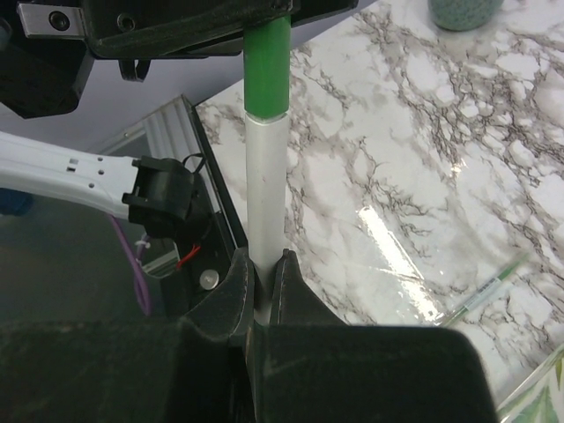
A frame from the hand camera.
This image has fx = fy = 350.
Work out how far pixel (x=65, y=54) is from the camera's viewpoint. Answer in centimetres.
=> I'd estimate 20.8 centimetres.
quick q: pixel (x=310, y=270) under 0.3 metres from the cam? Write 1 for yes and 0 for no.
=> 0
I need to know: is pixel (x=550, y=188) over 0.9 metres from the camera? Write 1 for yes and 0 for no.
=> 0
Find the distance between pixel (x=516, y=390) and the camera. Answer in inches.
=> 13.1 inches or so.
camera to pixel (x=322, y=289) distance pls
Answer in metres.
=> It's roughly 0.438 metres from the lens.
